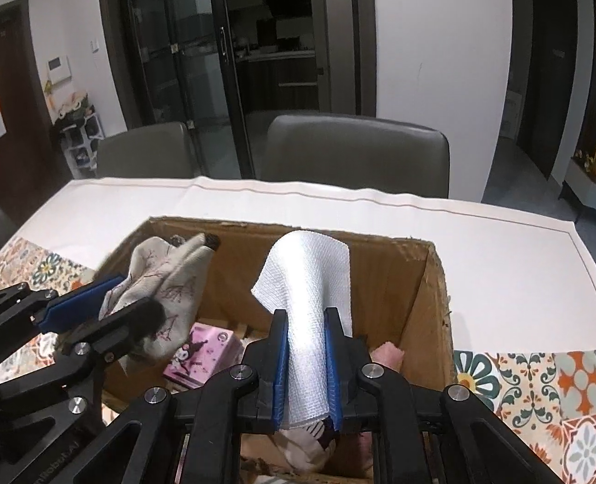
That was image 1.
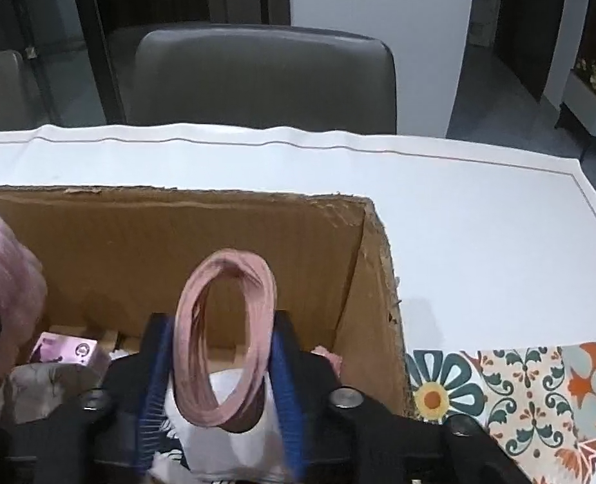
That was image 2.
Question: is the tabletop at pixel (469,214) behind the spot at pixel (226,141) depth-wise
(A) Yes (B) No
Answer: (B)

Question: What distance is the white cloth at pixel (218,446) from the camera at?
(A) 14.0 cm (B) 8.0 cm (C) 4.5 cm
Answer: (A)

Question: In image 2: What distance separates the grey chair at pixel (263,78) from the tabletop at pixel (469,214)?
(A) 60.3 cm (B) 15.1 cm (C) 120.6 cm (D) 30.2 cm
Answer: (D)

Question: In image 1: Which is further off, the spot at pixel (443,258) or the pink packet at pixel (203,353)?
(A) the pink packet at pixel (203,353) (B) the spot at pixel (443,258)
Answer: (B)

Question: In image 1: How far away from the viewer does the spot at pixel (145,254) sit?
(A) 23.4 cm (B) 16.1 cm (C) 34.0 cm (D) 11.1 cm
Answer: (B)

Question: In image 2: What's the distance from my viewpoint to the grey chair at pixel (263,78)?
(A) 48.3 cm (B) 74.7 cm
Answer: (A)

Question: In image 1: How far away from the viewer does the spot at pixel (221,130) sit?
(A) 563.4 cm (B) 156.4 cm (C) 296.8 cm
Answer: (B)

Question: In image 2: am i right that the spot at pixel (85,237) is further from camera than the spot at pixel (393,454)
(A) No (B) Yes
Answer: (B)

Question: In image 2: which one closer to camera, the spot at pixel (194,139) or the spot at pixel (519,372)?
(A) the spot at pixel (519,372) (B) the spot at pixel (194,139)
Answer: (A)

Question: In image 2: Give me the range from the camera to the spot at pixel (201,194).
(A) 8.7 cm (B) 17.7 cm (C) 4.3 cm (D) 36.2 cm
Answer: (B)

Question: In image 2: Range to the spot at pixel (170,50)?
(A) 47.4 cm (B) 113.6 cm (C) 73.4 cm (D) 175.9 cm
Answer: (A)

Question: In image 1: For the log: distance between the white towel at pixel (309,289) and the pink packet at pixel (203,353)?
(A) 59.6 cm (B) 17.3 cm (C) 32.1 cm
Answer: (B)

